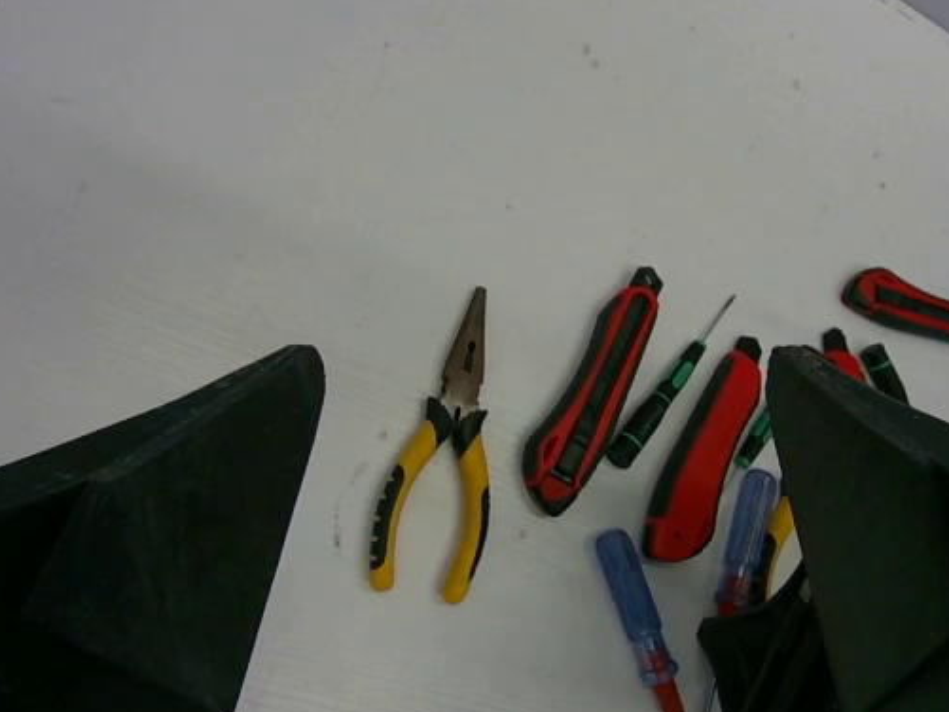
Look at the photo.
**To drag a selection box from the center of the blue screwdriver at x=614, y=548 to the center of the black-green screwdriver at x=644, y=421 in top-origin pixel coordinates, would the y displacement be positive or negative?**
Negative

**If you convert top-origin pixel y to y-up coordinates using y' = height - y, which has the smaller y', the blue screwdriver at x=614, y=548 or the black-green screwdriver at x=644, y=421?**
The blue screwdriver

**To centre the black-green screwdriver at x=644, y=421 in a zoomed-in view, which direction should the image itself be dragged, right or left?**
Left

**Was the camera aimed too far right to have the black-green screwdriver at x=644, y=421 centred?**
No

